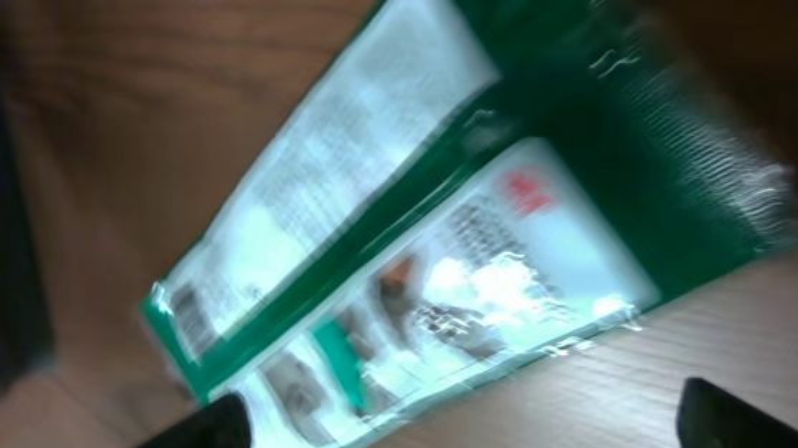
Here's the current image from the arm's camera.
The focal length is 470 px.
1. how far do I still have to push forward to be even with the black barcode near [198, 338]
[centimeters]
14.9 centimeters
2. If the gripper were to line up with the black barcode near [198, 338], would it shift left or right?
left
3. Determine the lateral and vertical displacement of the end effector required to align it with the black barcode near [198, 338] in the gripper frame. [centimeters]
left by 14.8 centimeters; down by 8.3 centimeters
